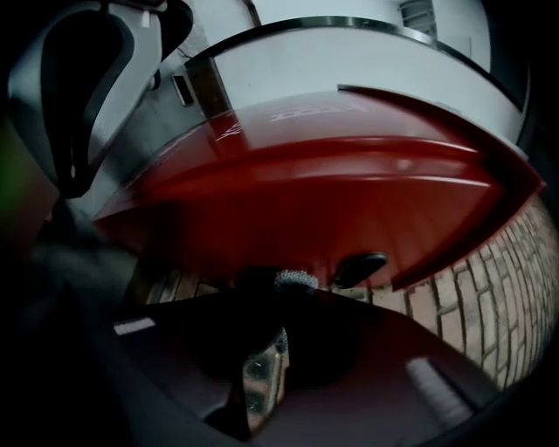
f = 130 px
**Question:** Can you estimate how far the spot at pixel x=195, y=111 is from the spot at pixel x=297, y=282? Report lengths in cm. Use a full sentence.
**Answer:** The distance of the spot at pixel x=297, y=282 from the spot at pixel x=195, y=111 is about 81.7 centimetres.

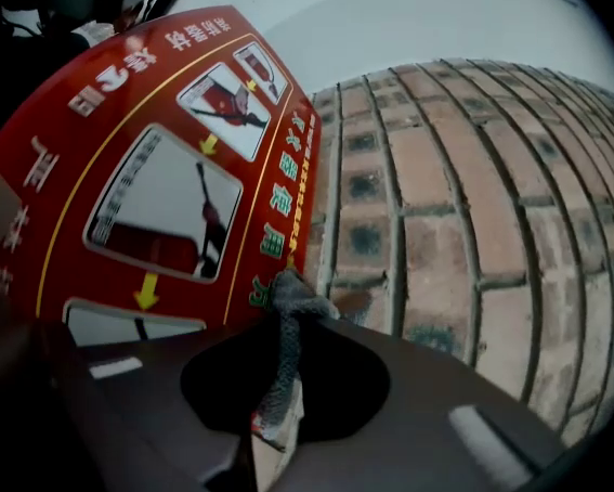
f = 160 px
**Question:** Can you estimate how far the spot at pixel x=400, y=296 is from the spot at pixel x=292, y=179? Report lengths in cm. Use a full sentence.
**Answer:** The distance of the spot at pixel x=292, y=179 from the spot at pixel x=400, y=296 is about 13.2 centimetres.

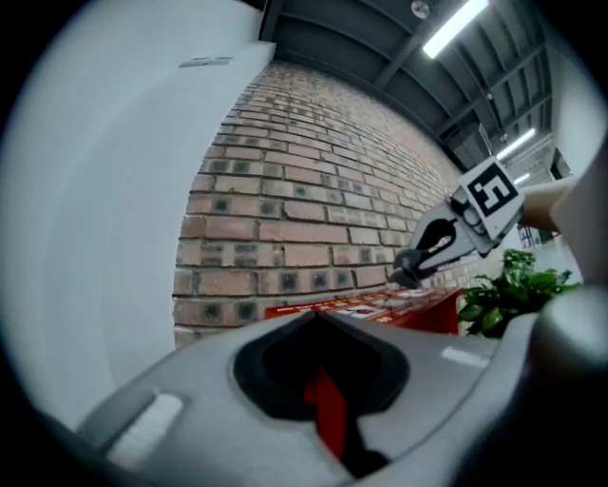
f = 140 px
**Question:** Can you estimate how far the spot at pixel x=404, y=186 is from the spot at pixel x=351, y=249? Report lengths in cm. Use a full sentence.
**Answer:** The distance of the spot at pixel x=351, y=249 from the spot at pixel x=404, y=186 is about 51.1 centimetres.

